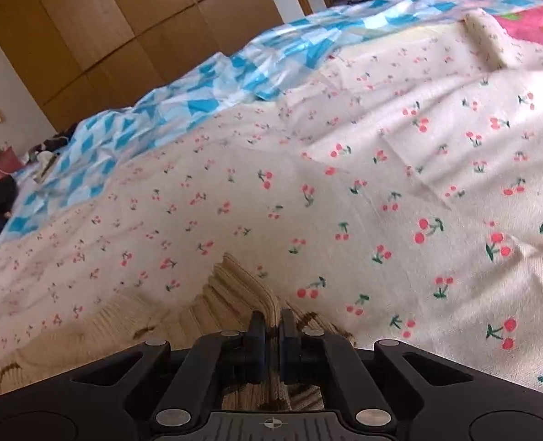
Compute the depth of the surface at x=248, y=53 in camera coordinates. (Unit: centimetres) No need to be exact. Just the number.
78

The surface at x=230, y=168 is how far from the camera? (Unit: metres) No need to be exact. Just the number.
0.30

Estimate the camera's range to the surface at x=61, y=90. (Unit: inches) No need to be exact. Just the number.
72

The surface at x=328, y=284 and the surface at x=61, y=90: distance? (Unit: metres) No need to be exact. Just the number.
2.35

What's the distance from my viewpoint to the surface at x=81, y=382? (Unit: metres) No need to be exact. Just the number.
0.07

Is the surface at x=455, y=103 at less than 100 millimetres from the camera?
no

